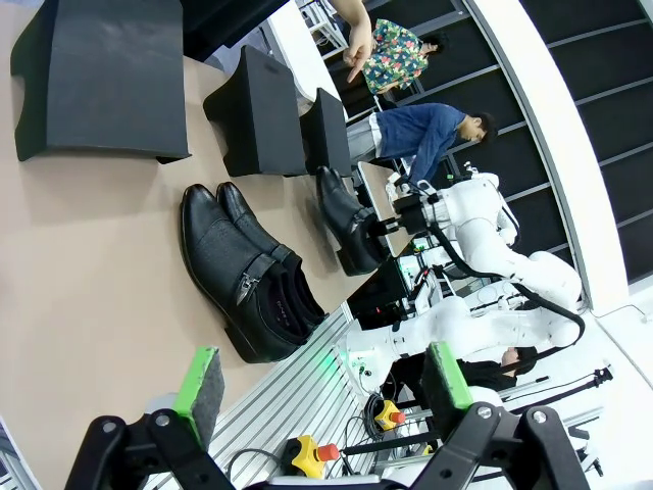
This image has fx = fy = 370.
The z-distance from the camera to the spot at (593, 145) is 3.65 m.
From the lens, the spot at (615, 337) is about 3.20 m away.
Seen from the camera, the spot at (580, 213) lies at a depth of 3.88 m.
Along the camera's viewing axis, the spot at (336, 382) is 1.02 m out.
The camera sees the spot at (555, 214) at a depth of 4.29 m.
